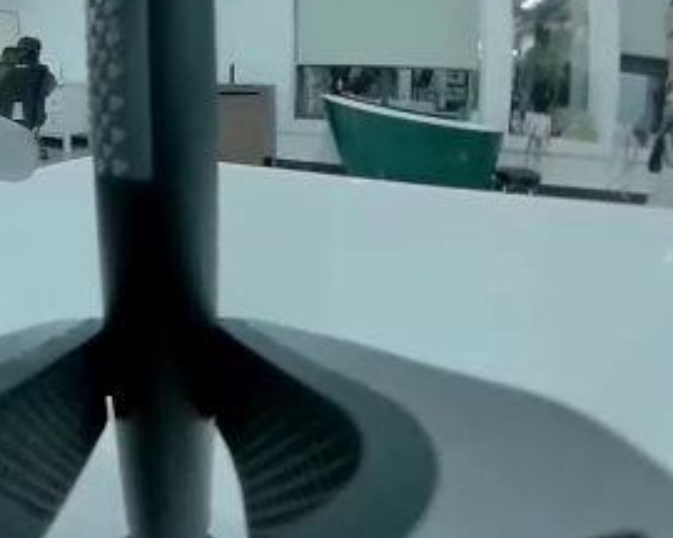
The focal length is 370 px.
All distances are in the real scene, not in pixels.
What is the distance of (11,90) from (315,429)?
3271mm

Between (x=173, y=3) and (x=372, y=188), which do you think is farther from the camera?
(x=372, y=188)

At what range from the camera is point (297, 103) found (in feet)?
10.319

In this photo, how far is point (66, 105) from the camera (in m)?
2.821

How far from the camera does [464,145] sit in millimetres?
2427

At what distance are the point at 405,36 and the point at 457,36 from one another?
16.65 inches

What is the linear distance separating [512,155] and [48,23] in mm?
4934

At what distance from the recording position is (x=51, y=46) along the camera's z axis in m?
2.854

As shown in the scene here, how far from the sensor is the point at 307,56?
115.18 inches

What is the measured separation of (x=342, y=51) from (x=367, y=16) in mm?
358

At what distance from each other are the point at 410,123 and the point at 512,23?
1.349 metres

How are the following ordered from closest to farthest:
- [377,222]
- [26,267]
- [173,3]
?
[173,3]
[26,267]
[377,222]

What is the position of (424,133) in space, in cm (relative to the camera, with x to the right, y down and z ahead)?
(58.3, -79.5, 236.9)

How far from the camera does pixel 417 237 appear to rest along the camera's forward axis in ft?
2.128

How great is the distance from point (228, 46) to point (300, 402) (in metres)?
3.511

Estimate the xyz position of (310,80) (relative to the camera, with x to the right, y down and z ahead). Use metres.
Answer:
(-0.139, -1.580, 3.040)

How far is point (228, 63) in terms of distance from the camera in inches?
116.09

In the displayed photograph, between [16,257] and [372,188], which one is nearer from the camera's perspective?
[16,257]

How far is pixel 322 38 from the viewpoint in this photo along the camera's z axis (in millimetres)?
2851

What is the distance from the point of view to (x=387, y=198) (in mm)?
723

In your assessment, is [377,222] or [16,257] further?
[377,222]

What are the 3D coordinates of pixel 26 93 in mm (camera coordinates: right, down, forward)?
(-2335, -1246, 1986)

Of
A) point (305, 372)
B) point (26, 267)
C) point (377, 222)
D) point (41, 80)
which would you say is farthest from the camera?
point (41, 80)
